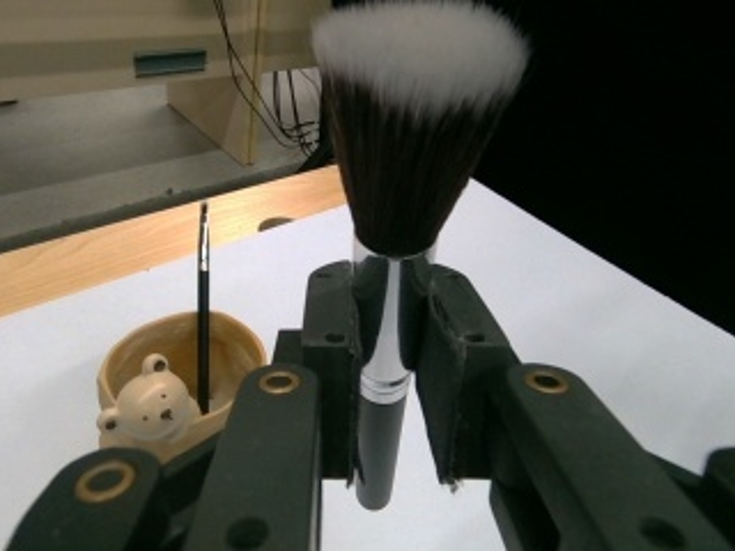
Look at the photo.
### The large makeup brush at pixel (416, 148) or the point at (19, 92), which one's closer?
large makeup brush at pixel (416, 148)

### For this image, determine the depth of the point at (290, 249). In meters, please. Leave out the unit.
0.440

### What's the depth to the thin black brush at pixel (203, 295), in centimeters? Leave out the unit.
25.3

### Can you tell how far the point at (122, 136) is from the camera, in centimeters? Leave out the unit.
174.8

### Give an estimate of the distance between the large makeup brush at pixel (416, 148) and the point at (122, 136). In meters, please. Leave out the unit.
1.961

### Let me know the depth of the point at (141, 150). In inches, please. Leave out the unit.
66.9

